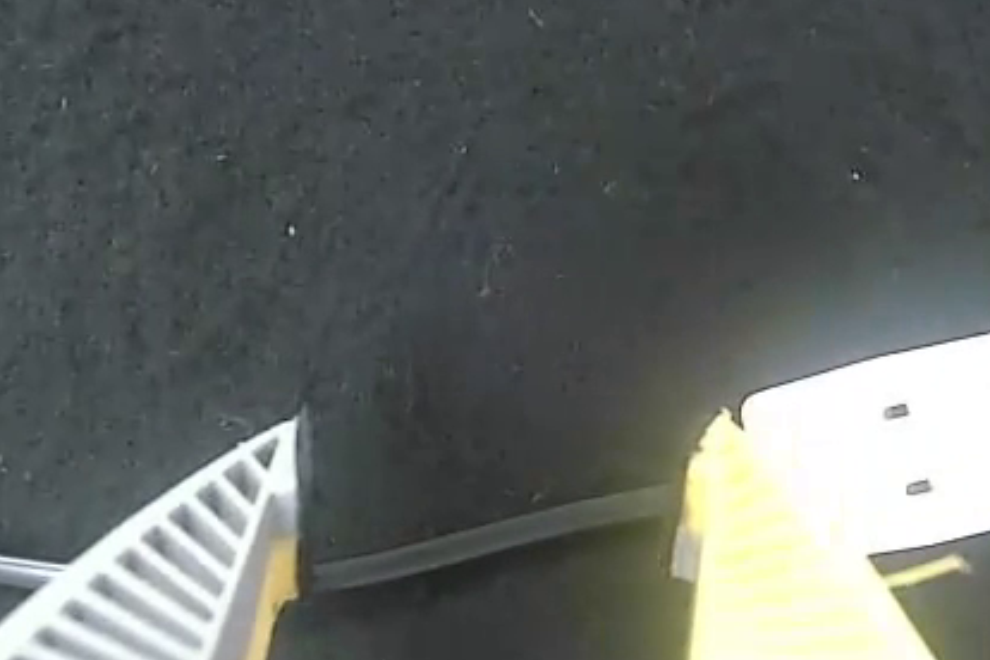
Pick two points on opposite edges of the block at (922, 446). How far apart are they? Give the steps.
Actual size ≈ 3.0 cm
Endpoints: (899, 352), (946, 542)
Size in the image = √((946 - 899)² + (542 - 352)²) = 196 px
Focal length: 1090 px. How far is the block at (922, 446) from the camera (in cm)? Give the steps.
Depth = focal length · actual size / size in the image = 1090 · 3.0 / 196 = 16.7 cm
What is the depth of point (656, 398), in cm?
18.6
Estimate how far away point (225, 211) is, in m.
0.18
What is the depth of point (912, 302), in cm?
20.0
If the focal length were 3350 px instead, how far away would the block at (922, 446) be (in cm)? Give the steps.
Depth = focal length · actual size / size in the image = 3350 · 3.0 / 196 = 51.3 cm
